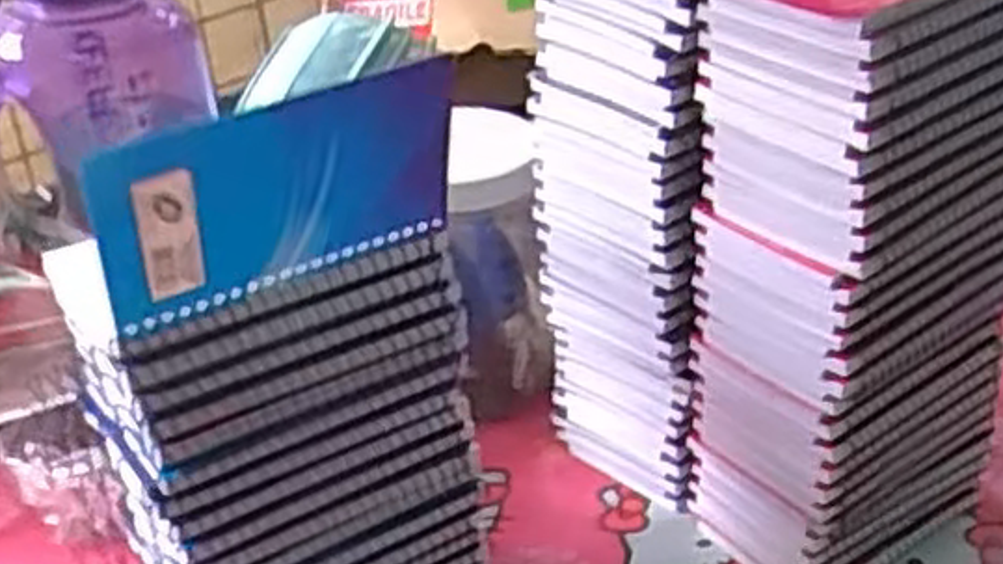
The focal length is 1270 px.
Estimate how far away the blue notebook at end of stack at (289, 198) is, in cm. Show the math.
Opposite edges: (95, 241), (449, 141)
True size ≈ 12.7 cm
Size in pixels = √((449 - 95)² + (241 - 141)²) = 368 px
Depth = focal length × true size / size in pixels = 1270 × 12.7 / 368 = 43.8 cm
